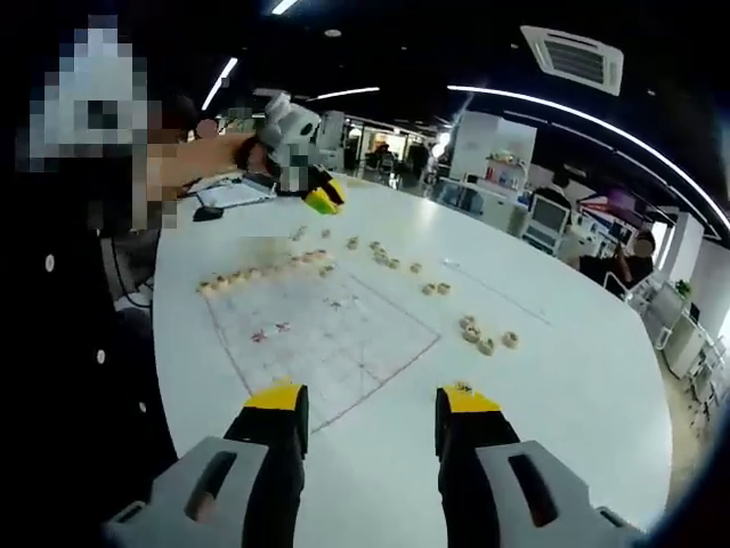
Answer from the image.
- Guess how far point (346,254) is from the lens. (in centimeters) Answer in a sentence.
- Point (346,254) is at a depth of 50 centimeters.
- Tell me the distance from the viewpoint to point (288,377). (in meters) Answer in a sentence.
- From where the picture was taken, point (288,377) is about 0.23 meters away.
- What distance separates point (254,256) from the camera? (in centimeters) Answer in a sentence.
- The distance between the lens and point (254,256) is 44 centimeters.
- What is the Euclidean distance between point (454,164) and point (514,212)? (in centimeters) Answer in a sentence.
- The distance from point (454,164) to point (514,212) is 231 centimeters.
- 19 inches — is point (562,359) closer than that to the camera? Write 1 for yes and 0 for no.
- 1
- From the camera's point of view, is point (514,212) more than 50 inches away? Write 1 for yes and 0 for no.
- 1
